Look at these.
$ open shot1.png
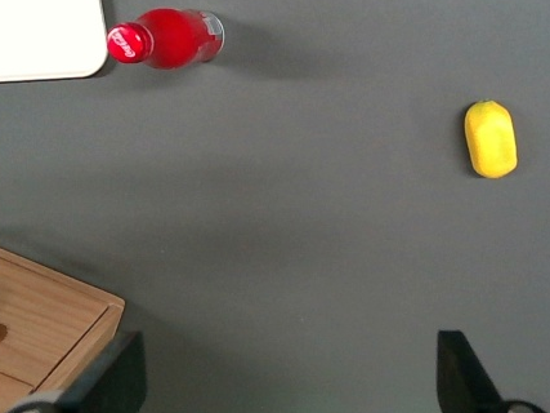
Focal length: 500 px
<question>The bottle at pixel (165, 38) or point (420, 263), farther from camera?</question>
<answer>point (420, 263)</answer>
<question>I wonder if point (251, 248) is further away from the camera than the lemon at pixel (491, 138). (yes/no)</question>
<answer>yes</answer>
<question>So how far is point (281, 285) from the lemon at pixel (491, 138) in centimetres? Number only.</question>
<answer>29.6</answer>
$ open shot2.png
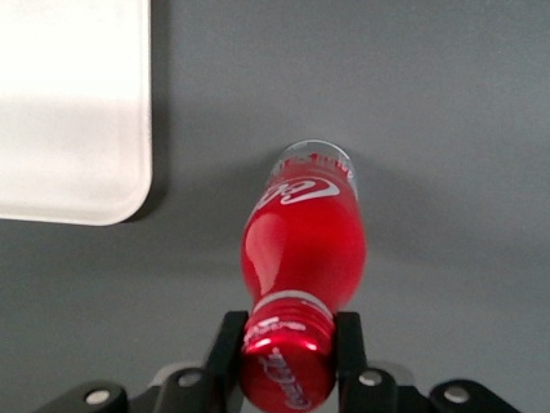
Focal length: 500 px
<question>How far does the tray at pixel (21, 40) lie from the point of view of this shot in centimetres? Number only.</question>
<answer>29.2</answer>
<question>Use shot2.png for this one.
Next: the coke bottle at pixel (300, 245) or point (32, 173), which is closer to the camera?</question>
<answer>coke bottle at pixel (300, 245)</answer>
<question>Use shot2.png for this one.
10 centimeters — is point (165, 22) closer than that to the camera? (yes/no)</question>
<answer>no</answer>
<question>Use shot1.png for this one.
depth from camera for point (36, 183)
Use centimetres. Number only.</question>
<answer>60.4</answer>
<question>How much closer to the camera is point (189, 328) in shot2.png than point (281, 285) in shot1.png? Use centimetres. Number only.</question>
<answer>26.4</answer>
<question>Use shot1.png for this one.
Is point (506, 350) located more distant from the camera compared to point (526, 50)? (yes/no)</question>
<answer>yes</answer>
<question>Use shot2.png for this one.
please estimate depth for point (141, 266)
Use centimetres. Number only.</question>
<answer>33.4</answer>
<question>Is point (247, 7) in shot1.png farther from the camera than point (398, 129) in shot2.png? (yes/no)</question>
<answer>yes</answer>
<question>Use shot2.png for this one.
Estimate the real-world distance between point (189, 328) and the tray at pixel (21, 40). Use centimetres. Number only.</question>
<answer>20.6</answer>
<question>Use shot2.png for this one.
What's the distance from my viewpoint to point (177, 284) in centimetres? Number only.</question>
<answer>33.7</answer>
